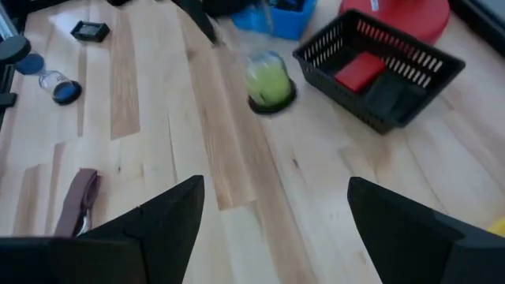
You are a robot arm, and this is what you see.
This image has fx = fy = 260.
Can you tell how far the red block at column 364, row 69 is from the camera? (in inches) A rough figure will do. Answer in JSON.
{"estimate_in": 13}
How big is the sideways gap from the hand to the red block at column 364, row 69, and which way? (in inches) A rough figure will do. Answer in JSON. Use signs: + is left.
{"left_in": -5}
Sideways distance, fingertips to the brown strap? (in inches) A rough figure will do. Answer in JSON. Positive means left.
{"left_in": 9}
